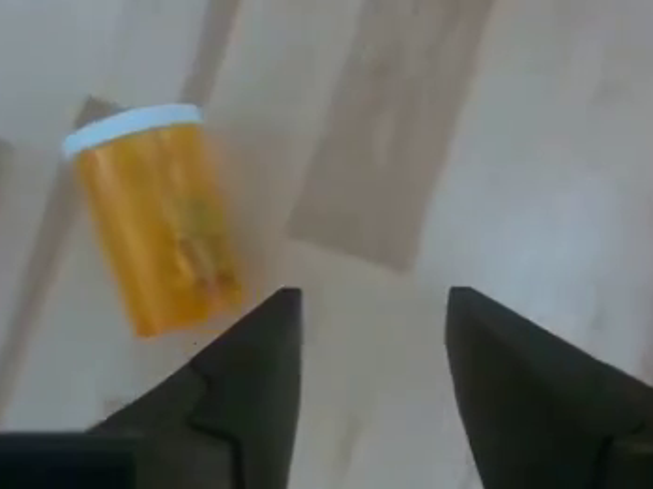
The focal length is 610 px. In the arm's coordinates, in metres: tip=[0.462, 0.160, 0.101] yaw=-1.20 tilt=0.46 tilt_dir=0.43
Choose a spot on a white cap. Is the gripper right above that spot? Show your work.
White cap: pixel (143, 118)
Spot straight below the gripper: (357, 288)
Gap right in the picture: about -0.067 m
Gap up in the picture: about 0.052 m
Picture right, in the arm's axes = (cos(yaw), sin(yaw)) = (cos(-1.20), sin(-1.20)) = (0.362, -0.932)
Picture up, in the arm's axes = (-sin(yaw), cos(yaw)) = (0.932, 0.362)
Move = gap right * picture right + gap up * picture up = -0.067 * (0.362, -0.932) + 0.052 * (0.932, 0.362) = (0.024, 0.081) m
Goal = tip + move = (0.462, 0.160) + (0.024, 0.081) = (0.486, 0.241) m
Distance to move = sqrt(0.024^2 + 0.081^2) = 0.084 m
Lined up (within 0.02 m)? 0.084 >= 0.02, so no
